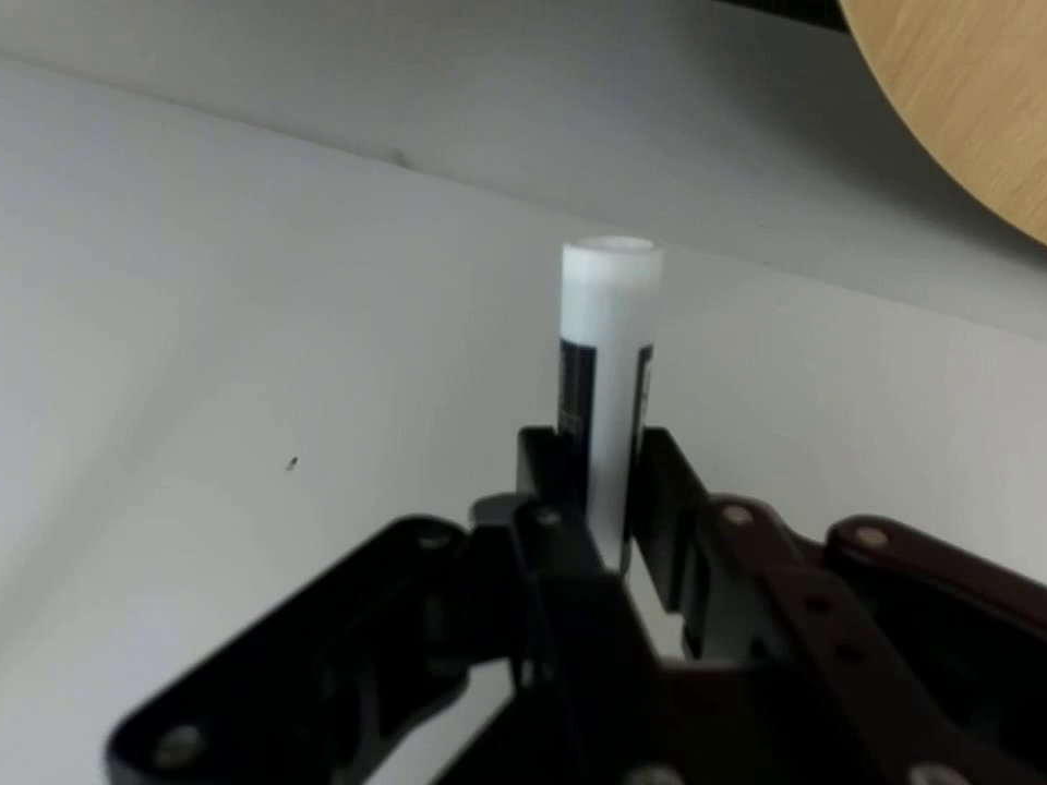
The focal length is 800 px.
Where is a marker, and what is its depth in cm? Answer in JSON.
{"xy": [612, 265], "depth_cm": 14.0}
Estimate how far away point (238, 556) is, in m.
0.255
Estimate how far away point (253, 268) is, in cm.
37.4
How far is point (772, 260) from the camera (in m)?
0.528
